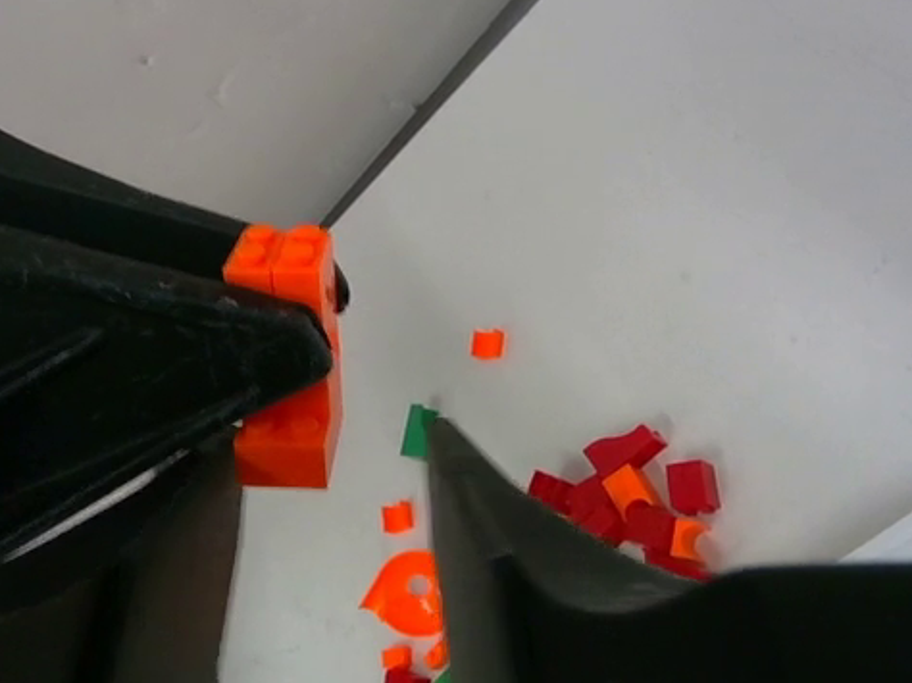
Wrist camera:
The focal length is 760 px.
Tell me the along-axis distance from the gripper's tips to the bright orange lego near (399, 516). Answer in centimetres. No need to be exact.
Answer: 13 cm
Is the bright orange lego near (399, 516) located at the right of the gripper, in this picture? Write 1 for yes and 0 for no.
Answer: 1
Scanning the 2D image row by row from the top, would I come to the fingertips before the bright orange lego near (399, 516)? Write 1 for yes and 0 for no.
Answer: 1
